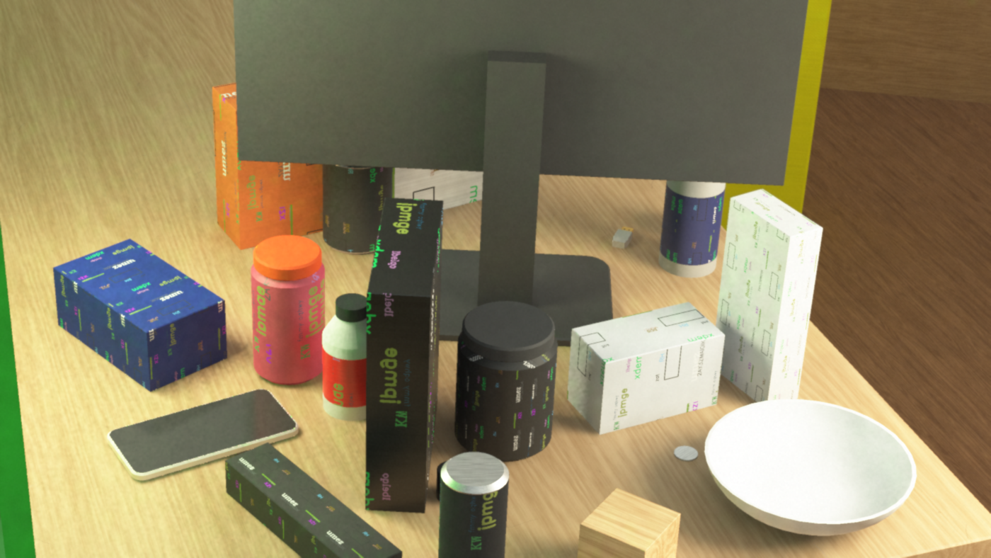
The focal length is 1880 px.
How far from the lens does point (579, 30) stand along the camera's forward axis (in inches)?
69.97

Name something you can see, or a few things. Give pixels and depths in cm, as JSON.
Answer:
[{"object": "USB stick", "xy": [622, 237], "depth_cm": 204.0}, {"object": "bowl", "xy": [809, 466], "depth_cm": 169.8}]

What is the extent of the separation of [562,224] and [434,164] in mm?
269

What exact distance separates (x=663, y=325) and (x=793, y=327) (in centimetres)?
12.1

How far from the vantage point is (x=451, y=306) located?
1901 millimetres

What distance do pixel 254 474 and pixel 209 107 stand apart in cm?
80.3

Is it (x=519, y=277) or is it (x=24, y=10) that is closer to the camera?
(x=519, y=277)

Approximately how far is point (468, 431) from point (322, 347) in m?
0.19

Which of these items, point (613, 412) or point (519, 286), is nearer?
point (613, 412)

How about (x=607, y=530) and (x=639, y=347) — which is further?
(x=639, y=347)

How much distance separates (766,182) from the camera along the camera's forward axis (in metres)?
1.85

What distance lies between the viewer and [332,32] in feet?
5.85

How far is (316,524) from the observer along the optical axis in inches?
60.89

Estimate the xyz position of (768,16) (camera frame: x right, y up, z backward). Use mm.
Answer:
(256, 246, -1766)

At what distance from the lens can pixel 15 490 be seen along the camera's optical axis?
1248mm

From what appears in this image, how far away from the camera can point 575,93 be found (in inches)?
71.28

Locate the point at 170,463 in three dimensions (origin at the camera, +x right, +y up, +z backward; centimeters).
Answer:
(-28.6, -16.3, -165.7)

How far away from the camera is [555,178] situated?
2175 millimetres
